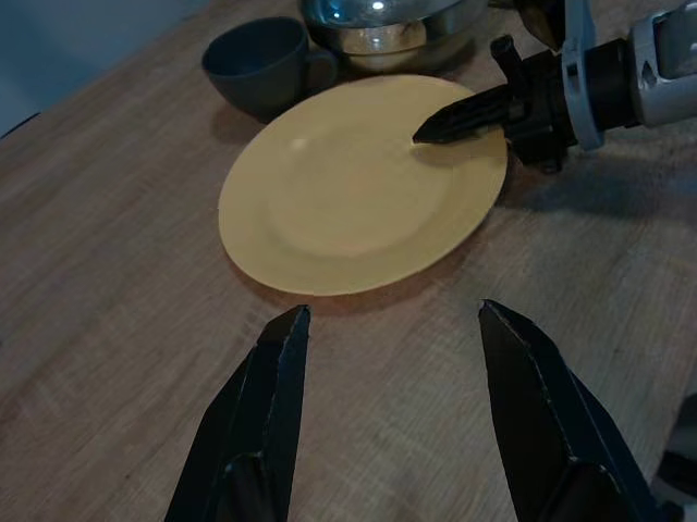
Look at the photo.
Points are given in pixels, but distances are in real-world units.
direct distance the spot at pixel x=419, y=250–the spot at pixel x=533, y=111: 0.107 metres
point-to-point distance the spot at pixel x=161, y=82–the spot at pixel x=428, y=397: 0.483 metres
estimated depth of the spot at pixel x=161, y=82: 0.522 metres
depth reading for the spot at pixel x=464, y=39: 0.389 metres
